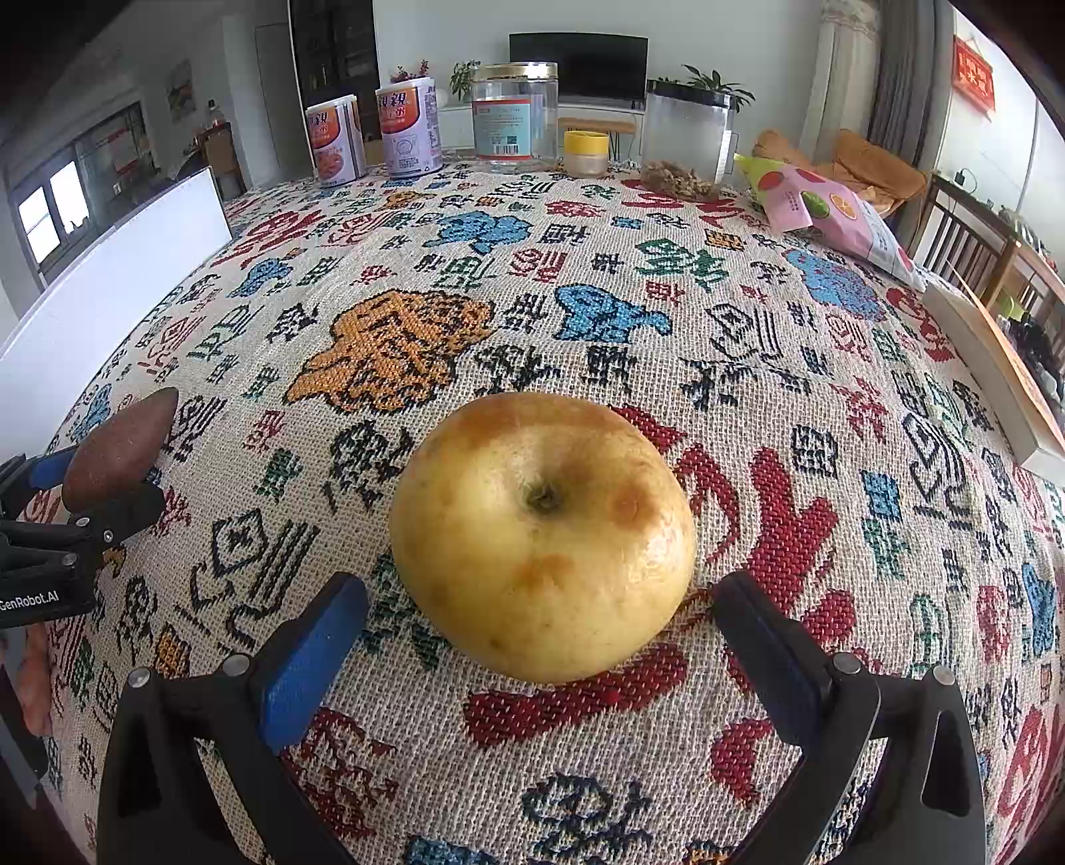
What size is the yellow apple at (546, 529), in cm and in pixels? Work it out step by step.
Physical size ≈ 5.9 cm
Edge pixels: (442, 634), (642, 434)
Size in the image = √((642 - 442)² + (634 - 434)²) = 283 px
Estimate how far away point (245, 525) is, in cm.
12.2
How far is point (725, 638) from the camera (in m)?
0.094
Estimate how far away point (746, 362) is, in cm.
16.7
